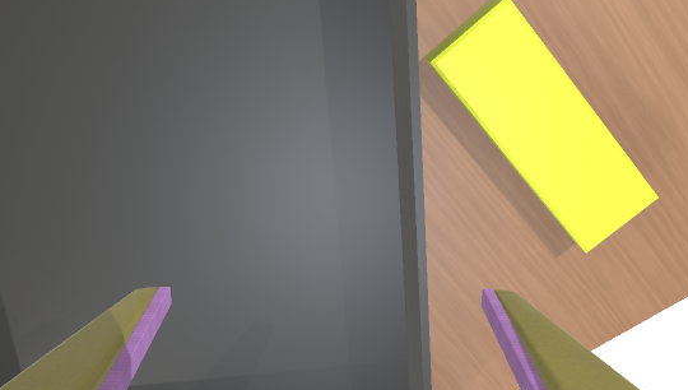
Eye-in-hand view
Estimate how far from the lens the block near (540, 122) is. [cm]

Around 24.6 cm

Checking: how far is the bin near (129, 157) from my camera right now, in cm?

Around 26.1 cm

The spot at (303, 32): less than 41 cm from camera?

Yes

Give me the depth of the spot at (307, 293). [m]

Around 0.282 m

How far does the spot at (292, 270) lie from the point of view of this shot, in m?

Around 0.278 m

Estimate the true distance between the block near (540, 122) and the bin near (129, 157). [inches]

Around 6.2 in

